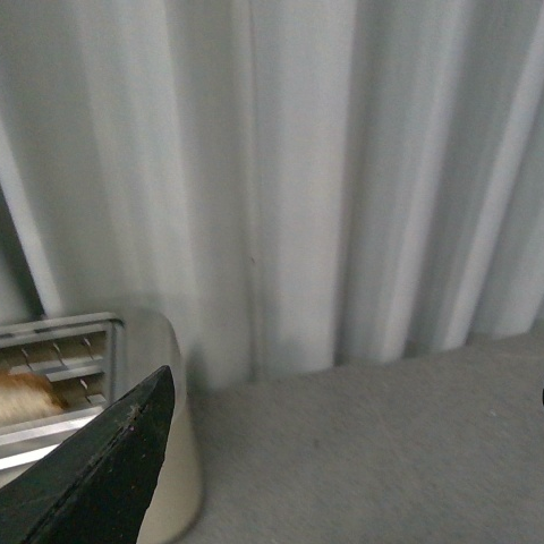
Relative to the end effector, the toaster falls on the left.
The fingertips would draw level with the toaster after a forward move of 21.9 centimeters.
